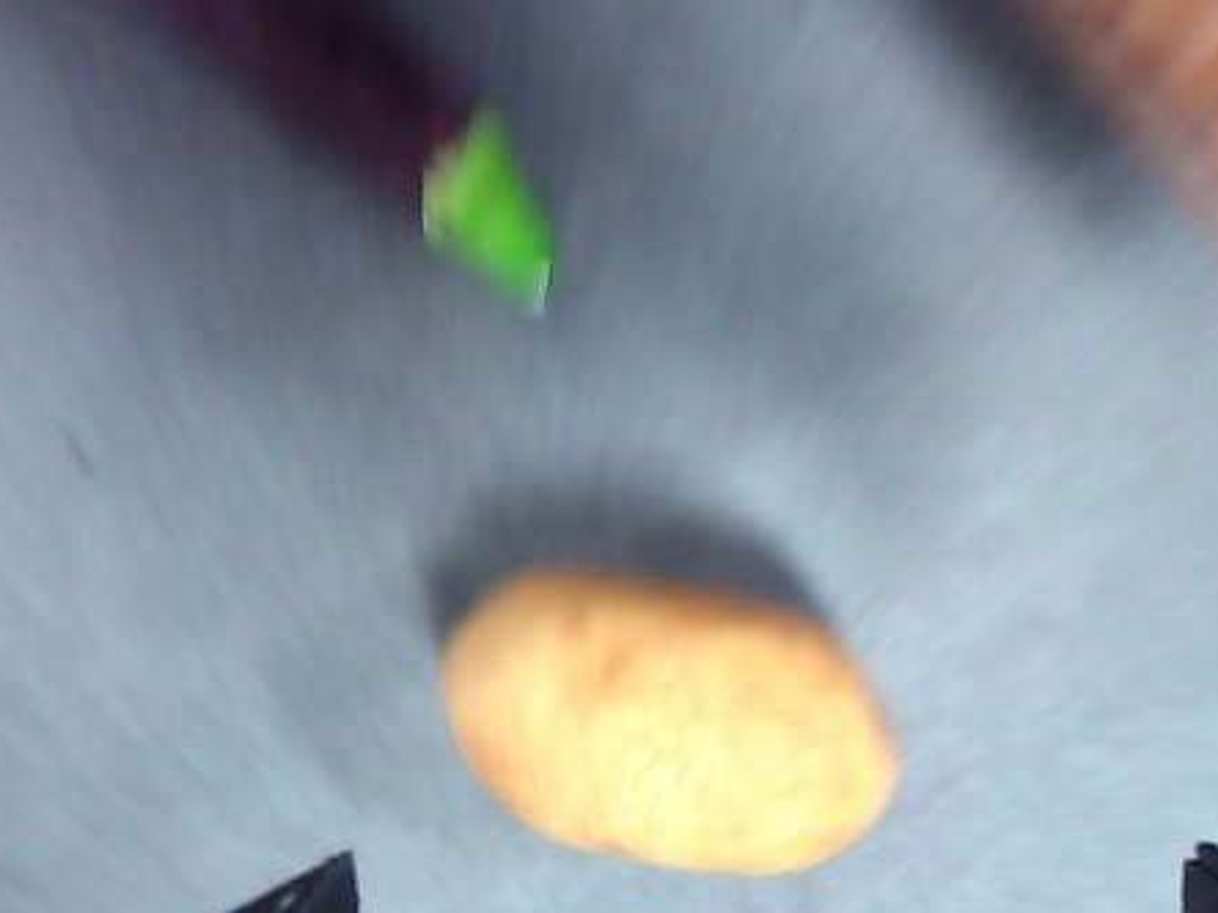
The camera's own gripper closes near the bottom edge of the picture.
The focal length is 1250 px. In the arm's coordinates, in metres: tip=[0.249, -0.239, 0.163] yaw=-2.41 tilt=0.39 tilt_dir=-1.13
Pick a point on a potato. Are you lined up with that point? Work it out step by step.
Potato: at (666, 724)
Going straight down, the gripper lands at: (712, 791)
Gap right in the picture ≈ -0.008 m
Gap up in the picture ≈ 0.012 m
Picture right, in the arm's axes = (cos(yaw), sin(yaw)) = (cos(-2.41), sin(-2.41)) = (-0.744, -0.668)
Picture up, in the arm's axes = (-sin(yaw), cos(yaw)) = (0.668, -0.744)
Move = gap right · picture right + gap up · picture up = -0.008 · (-0.744, -0.668) + 0.012 · (0.668, -0.744) = (0.014, -0.004) m
Goal = tip + move = (0.249, -0.239) + (0.014, -0.004) = (0.263, -0.243) m
Distance to move = √(0.014² + (-0.004)²) = 0.015 m
Lined up (within 0.02 m)? 0.015 < 0.02, so yes
